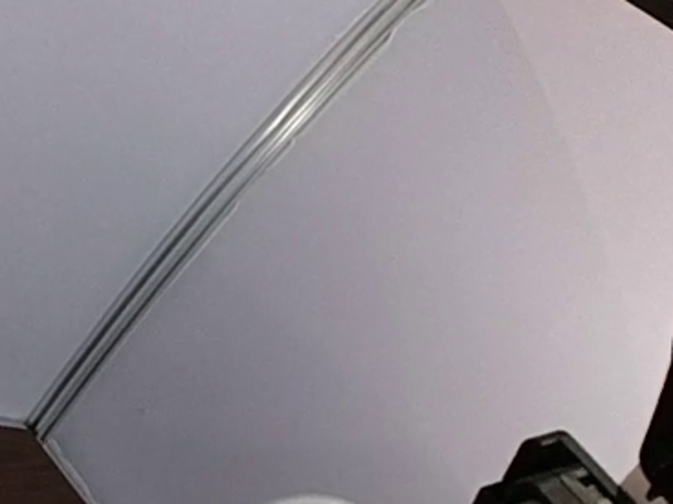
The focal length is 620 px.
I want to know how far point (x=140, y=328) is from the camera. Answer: 77.3 cm
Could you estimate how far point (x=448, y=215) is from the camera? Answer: 72.5 cm
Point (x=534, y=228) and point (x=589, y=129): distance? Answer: 15.3 cm
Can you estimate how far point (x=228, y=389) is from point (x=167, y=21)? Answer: 42.4 cm
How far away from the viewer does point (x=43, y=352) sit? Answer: 69.6 cm
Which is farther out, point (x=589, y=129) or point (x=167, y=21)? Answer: point (x=589, y=129)
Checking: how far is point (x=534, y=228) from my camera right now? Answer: 69.4 cm
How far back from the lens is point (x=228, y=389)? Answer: 71.6 cm
